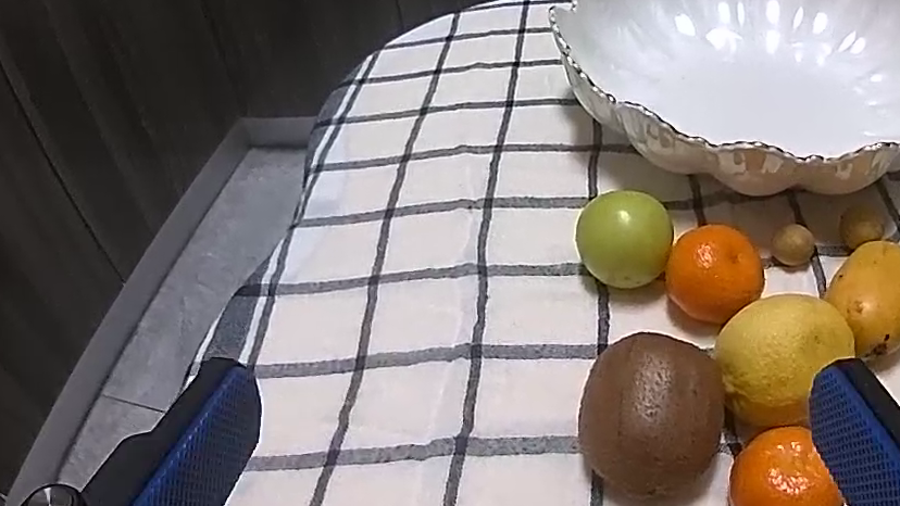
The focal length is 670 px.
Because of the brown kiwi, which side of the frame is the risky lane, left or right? right
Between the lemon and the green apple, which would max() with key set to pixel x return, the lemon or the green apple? the lemon
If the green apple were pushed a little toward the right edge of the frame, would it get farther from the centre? yes
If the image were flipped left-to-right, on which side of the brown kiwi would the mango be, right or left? left
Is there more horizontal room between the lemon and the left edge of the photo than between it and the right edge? yes
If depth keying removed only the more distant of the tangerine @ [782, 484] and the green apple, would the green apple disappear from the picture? yes
